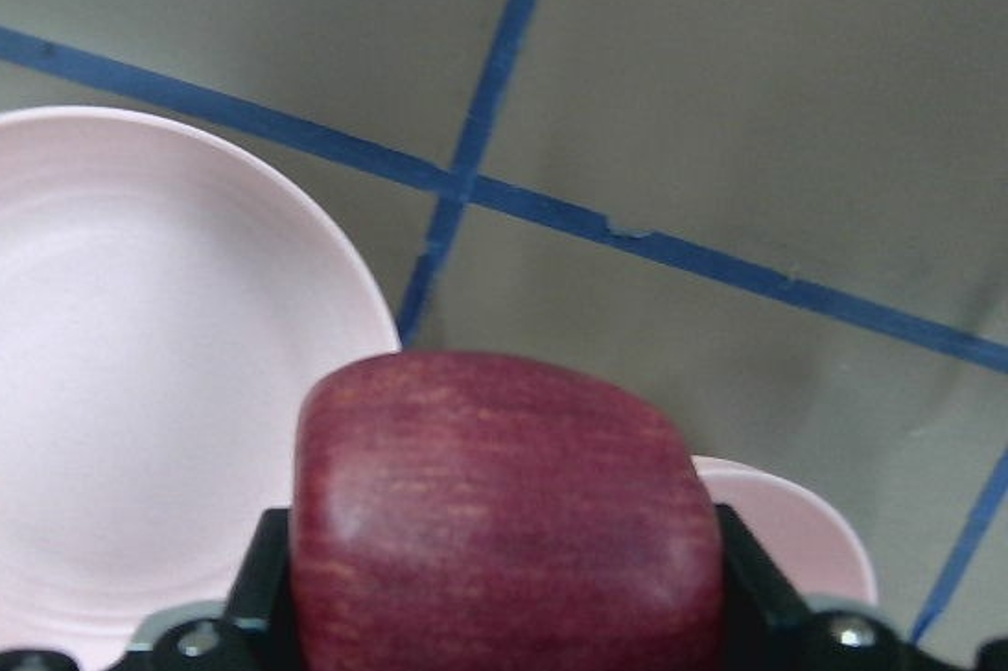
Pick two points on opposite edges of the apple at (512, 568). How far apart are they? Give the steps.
Actual size ≈ 6.3 cm
Edges: (292, 568), (719, 568)
Size in the image = 719 - 292 = 427 px
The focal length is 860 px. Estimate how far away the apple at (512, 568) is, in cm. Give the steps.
Depth = focal length × actual size / size in the image = 860 × 6.3 / 427 = 12.7 cm
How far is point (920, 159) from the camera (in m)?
0.305
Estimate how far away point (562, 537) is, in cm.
12.0
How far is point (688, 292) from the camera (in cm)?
30.9
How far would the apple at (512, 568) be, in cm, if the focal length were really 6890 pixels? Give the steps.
Depth = focal length × actual size / size in the image = 6890 × 6.3 / 427 = 101.7 cm
